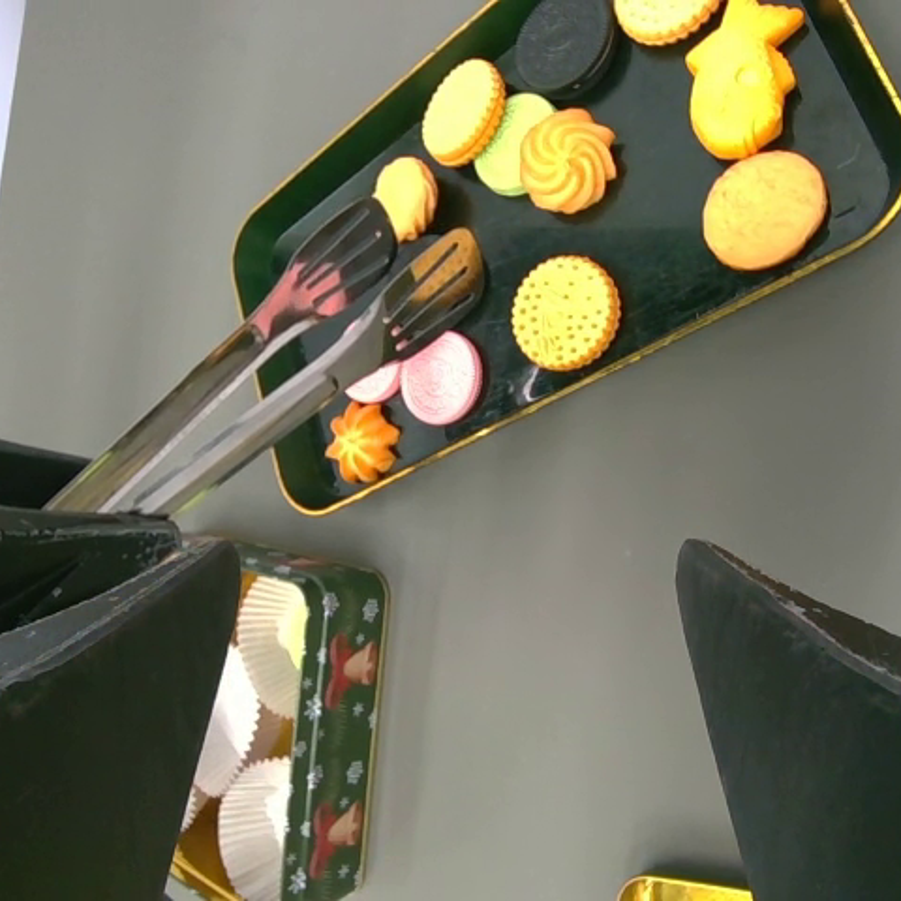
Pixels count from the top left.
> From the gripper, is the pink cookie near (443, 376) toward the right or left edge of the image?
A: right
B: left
B
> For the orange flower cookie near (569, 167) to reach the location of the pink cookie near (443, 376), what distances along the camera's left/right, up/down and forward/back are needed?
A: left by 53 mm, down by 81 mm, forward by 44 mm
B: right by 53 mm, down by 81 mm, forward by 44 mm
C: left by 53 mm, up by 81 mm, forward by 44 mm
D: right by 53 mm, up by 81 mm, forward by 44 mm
A
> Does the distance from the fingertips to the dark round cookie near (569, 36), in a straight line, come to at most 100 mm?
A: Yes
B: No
B
